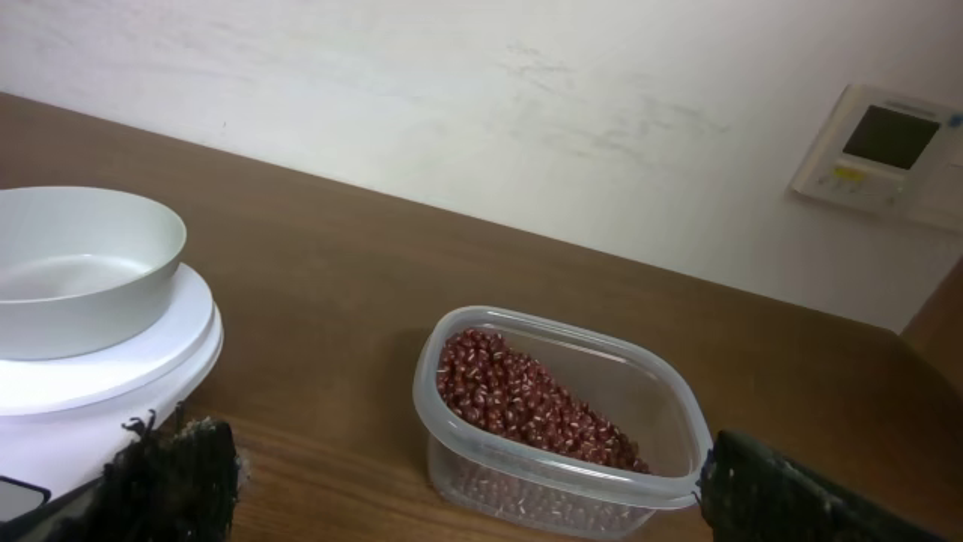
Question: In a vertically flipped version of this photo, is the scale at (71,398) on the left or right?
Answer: left

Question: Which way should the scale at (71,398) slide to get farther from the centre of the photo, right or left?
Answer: left

